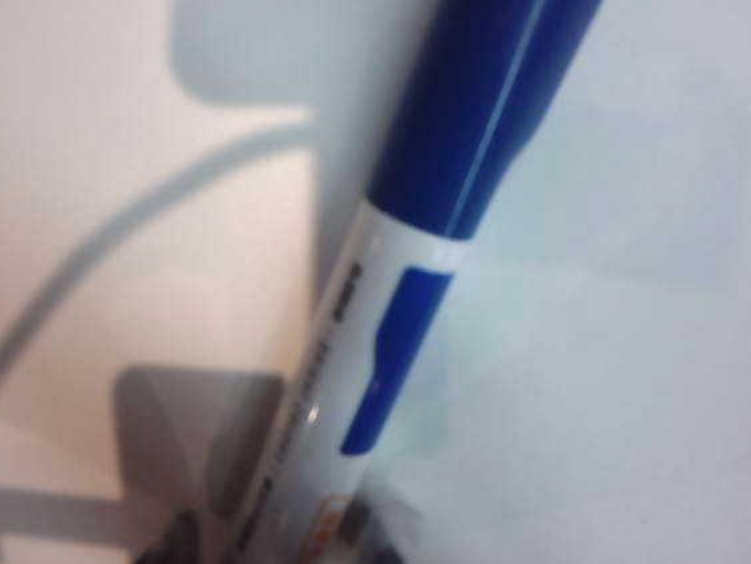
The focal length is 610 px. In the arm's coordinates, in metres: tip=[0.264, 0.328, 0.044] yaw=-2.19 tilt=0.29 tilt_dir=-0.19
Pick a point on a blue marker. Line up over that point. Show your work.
Blue marker: at (513, 16)
Where the gripper would land: (281, 512)
Gap right in the picture ≈ 0.028 m
Gap up in the picture ≈ 0.071 m
Picture right, in the arm's axes = (cos(yaw), sin(yaw)) = (cos(-2.19), sin(-2.19)) = (-0.580, -0.814)
Picture up, in the arm's axes = (-sin(yaw), cos(yaw)) = (0.814, -0.580)
Move = gap right × picture right + gap up × picture up = 0.028 × (-0.580, -0.814) + 0.071 × (0.814, -0.580) = (0.042, -0.064) m
Target = tip + move = (0.264, 0.328) + (0.042, -0.064) = (0.306, 0.264) m
Distance to move = √(0.042² + (-0.064)²) = 0.077 m
Lined up before the move (within 0.02 m)? 0.077 ≥ 0.02, so no
